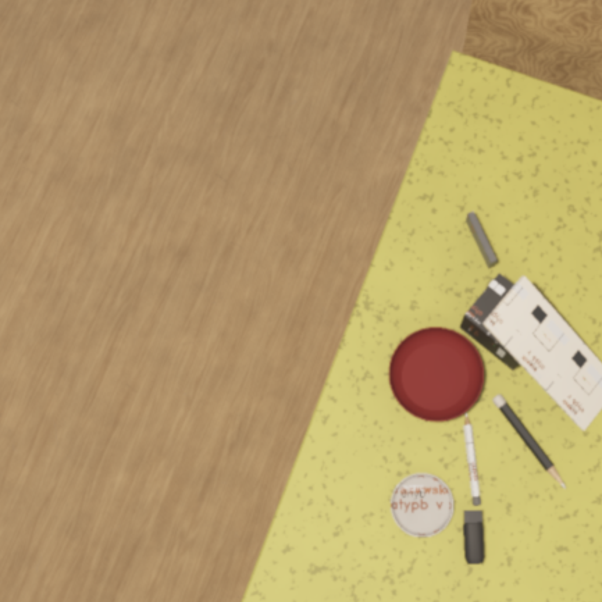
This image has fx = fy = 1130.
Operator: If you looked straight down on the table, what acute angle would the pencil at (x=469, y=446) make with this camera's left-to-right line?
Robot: 85°
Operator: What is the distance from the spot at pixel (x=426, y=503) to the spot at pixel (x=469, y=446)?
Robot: 2.6 in
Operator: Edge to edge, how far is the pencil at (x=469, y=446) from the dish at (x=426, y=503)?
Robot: 0.7 in
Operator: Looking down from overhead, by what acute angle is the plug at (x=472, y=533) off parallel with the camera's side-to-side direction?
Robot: 89°
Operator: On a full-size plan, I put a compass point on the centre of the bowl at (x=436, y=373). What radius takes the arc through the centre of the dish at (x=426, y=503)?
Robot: 4.7 in
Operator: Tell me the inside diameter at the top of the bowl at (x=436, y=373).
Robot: 3.4 in
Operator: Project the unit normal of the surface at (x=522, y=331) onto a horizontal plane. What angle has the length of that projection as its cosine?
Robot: 55°
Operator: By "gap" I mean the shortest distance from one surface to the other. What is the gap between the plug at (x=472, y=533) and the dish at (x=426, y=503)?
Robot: 0.4 in
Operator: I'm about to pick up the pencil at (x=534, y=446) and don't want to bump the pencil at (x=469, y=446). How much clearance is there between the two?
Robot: 1.1 in
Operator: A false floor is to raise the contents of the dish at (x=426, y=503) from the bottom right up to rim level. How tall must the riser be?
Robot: 0.3 in
